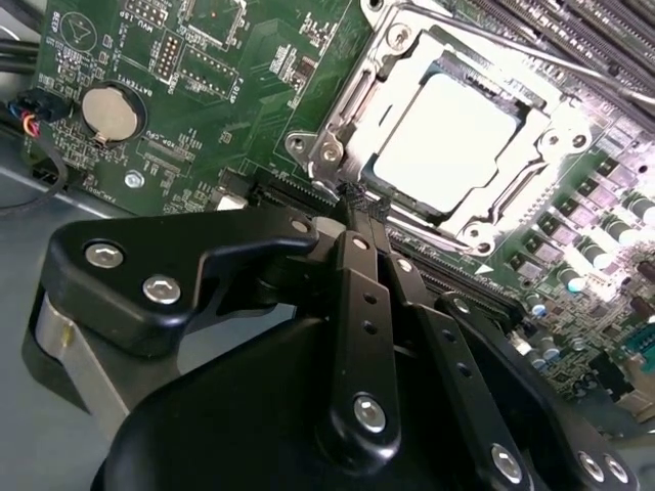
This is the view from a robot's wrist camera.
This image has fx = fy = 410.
The cover at x=360, y=91 lies at roughly fourteen centimetres from the camera.
A straight line from the thin lever at x=481, y=35 to the cover at x=360, y=91 would be four centimetres long.
The distance of the cpu at x=442, y=143 from the point at x=412, y=152 is about one centimetre.
Between the point at x=412, y=293 and the point at x=198, y=93, the lens is nearest to the point at x=412, y=293.
Measured point to point, the point at x=410, y=62 and the point at x=412, y=293 are eight centimetres apart.
